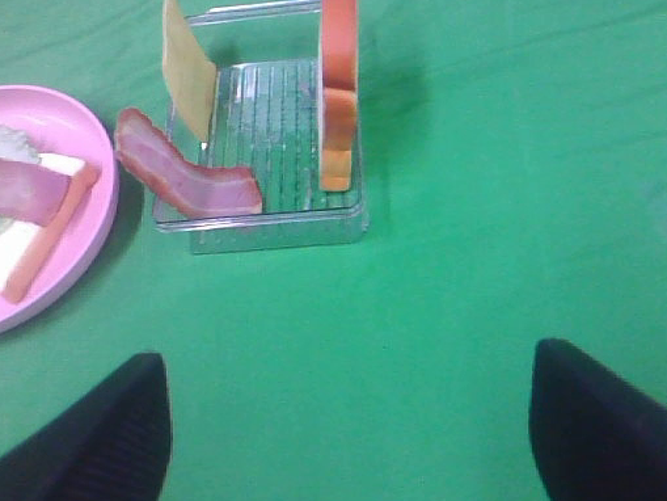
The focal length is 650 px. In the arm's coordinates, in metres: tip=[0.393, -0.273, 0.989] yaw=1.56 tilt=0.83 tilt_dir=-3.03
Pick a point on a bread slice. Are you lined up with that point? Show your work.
Bread slice: at (4, 261)
Spot straight below the gripper: (394, 492)
Offset right in the picture ~ -0.246 m
Offset up in the picture ~ 0.142 m
Picture right, in the arm's axes = (cos(yaw), sin(yaw)) = (cos(1.56), sin(1.56)) = (0.011, 1.000)
Picture up, in the arm's axes = (-sin(yaw), cos(yaw)) = (-1.000, 0.011)
Move = offset right * picture right + offset up * picture up = -0.246 * (0.011, 1.000) + 0.142 * (-1.000, 0.011) = (-0.145, -0.244) m
Target = tip + move = (0.393, -0.273) + (-0.145, -0.244) = (0.248, -0.517) m
Length of the move = sqrt((-0.145)**2 + (-0.244)**2) = 0.284 m
Lined up (within 0.02 m)? 0.284 >= 0.02, so no
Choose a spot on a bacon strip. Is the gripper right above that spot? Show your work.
Bacon strip: at (24, 192)
Spot straight below the gripper: (394, 492)
Offset right in the picture ~ -0.238 m
Offset up in the picture ~ 0.188 m
Picture right, in the arm's axes = (cos(yaw), sin(yaw)) = (cos(1.56), sin(1.56)) = (0.011, 1.000)
Picture up, in the arm's axes = (-sin(yaw), cos(yaw)) = (-1.000, 0.011)
Move = offset right * picture right + offset up * picture up = -0.238 * (0.011, 1.000) + 0.188 * (-1.000, 0.011) = (-0.191, -0.236) m
Target = tip + move = (0.393, -0.273) + (-0.191, -0.236) = (0.202, -0.509) m
Length of the move = sqrt((-0.191)**2 + (-0.236)**2) = 0.304 m
Lined up (within 0.02 m)? 0.304 >= 0.02, so no
